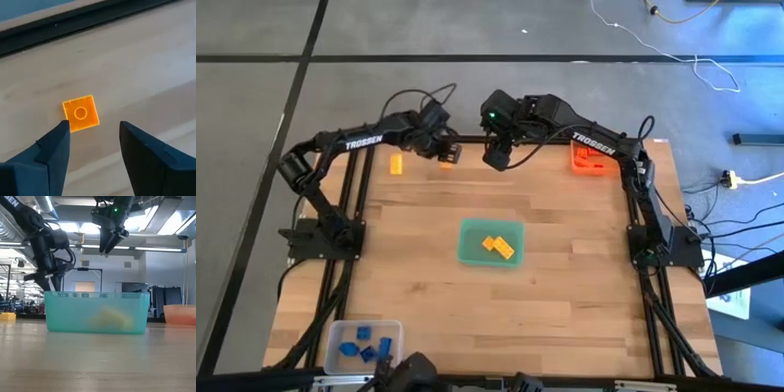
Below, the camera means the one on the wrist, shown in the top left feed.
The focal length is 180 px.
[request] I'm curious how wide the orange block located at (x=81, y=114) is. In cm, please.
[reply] I'd say 3.5 centimeters.
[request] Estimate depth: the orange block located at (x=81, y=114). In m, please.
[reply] It's roughly 0.192 meters from the lens.
